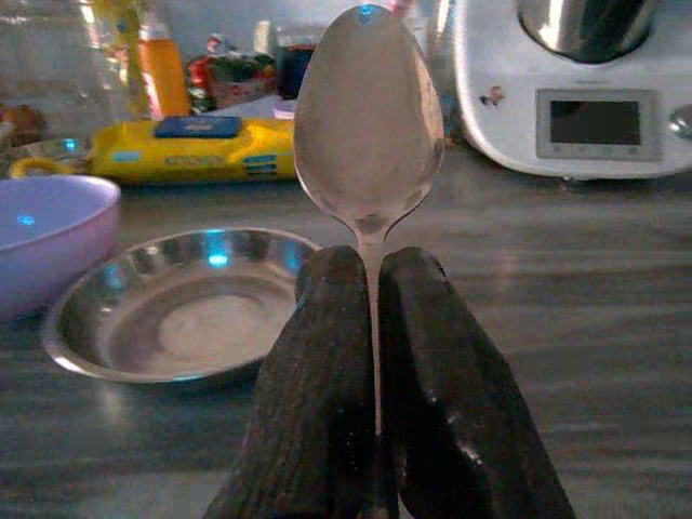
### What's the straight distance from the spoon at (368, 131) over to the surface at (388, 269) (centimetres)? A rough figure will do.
It comes to 4 cm.

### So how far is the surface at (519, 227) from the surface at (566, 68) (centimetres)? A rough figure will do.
My estimate is 23 cm.

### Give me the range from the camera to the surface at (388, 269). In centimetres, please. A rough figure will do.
About 9 cm.

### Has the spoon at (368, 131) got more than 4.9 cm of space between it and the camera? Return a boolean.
True

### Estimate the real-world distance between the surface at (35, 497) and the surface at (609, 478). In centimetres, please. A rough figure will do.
Close to 22 cm.

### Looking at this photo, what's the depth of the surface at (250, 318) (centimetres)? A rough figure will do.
It's roughly 26 cm from the lens.

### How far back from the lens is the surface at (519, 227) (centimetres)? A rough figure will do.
I'd say 38 cm.

